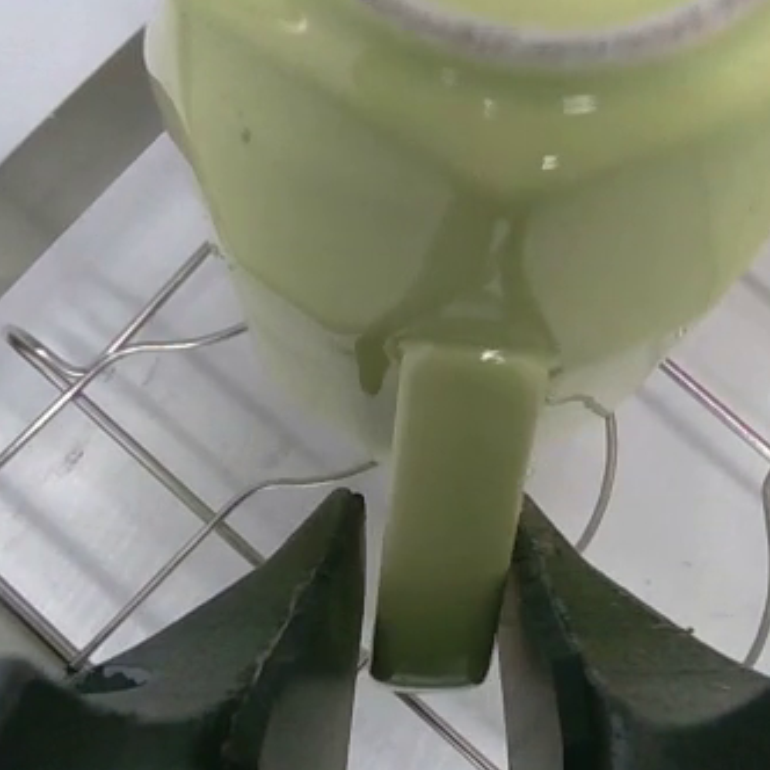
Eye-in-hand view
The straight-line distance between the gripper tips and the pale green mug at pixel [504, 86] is 0.086 meters.
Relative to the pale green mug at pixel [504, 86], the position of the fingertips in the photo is lower.
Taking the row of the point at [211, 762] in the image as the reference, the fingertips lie above it.
